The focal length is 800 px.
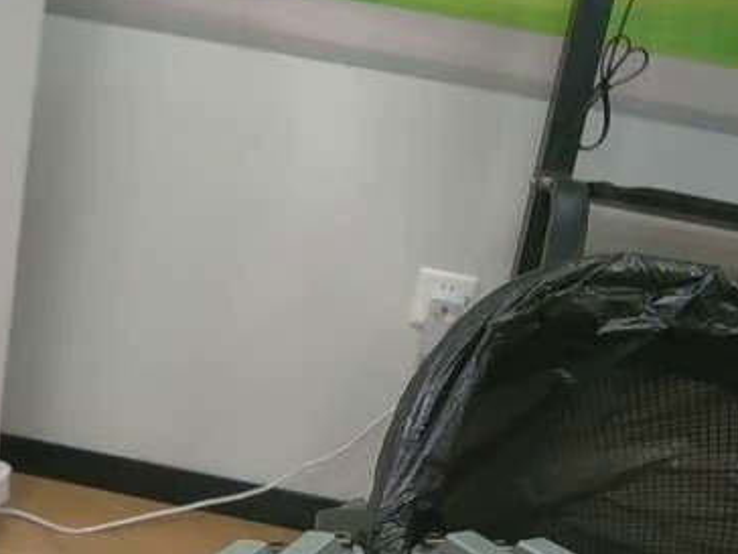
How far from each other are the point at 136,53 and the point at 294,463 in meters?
0.635

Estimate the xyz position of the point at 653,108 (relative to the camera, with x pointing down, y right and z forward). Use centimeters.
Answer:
(-22.7, 38.6, 111.9)

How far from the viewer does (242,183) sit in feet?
3.755

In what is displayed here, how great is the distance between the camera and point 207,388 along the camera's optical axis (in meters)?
1.182

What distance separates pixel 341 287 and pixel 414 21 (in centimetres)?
37.7

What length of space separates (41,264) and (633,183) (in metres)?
0.860

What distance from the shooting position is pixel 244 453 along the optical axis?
1191 millimetres

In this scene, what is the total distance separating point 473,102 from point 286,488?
62.6 cm

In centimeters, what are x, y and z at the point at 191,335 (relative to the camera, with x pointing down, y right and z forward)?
(8.9, -26.5, 117.3)

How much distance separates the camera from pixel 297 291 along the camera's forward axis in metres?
1.160

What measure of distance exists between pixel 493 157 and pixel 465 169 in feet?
0.138

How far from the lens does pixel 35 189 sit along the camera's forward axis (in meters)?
1.151

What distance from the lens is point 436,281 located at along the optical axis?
114.6 cm

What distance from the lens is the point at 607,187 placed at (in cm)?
87.1

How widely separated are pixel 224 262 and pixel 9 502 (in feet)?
1.517

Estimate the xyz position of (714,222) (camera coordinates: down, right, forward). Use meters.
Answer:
(-0.056, 0.365, 0.864)

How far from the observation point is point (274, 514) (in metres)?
1.192

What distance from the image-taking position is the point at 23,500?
1110 millimetres
